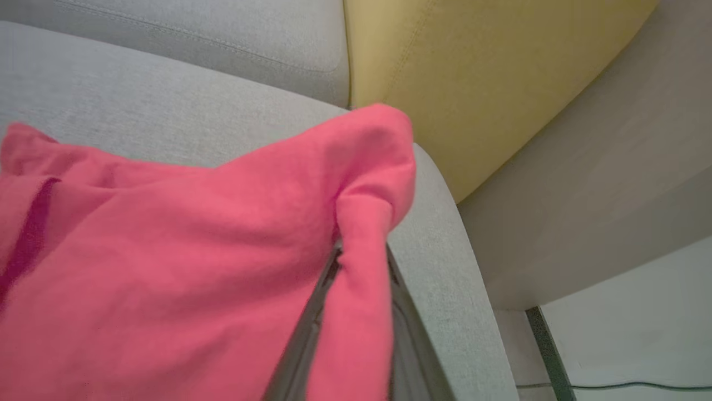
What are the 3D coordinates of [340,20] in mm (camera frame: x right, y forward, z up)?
(-32, 553, 413)

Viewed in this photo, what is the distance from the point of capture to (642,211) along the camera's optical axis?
336 mm

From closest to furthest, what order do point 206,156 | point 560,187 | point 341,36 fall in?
point 206,156 → point 560,187 → point 341,36

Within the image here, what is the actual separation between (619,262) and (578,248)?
0.12 m

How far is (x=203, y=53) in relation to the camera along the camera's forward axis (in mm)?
354

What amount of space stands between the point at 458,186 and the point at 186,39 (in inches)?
19.25

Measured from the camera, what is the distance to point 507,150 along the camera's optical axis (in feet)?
1.54

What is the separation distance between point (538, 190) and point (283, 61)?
0.46 metres

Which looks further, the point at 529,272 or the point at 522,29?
the point at 529,272

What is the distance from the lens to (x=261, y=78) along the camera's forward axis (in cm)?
38.2

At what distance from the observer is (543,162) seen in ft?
1.50

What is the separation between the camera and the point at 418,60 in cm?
35.3

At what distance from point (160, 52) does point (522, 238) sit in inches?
23.96

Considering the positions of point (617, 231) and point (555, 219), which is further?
point (555, 219)

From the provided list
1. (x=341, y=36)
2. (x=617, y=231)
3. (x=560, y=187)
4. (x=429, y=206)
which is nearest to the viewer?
(x=429, y=206)

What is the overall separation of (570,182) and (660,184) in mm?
108

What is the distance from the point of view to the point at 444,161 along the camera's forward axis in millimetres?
480

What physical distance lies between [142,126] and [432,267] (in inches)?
9.89

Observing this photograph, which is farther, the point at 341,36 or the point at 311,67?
the point at 341,36

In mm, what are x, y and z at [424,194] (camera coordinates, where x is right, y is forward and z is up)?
(75, 303, 32)

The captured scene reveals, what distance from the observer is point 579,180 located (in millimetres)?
401

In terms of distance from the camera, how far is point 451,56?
1.123ft

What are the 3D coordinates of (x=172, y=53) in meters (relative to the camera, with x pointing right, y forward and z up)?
(-0.237, 0.344, 0.219)
